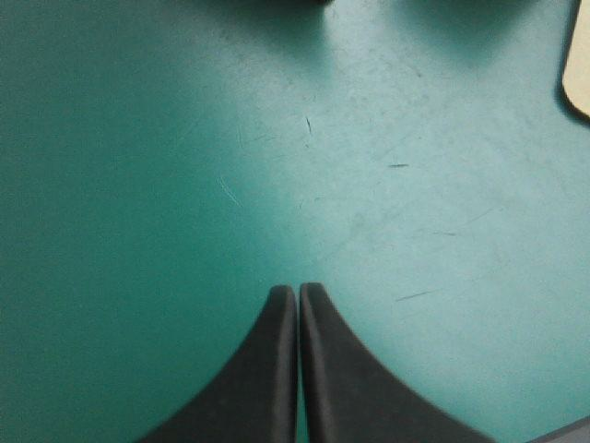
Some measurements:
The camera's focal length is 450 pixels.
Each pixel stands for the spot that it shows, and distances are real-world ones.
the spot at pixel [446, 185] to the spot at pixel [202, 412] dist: 17 centimeters
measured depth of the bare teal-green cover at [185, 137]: 23 centimeters
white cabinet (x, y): Not in the image
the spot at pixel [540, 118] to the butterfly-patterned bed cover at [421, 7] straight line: Not in frame
